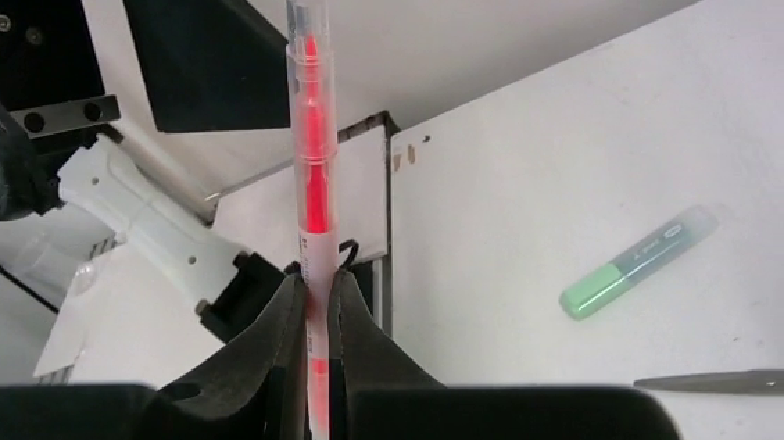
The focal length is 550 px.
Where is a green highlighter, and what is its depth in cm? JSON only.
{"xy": [695, 224], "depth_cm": 37.9}
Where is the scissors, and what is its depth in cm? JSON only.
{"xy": [763, 381], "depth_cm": 31.3}
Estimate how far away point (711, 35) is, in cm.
47.5
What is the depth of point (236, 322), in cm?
39.4
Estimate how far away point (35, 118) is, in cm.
16.9
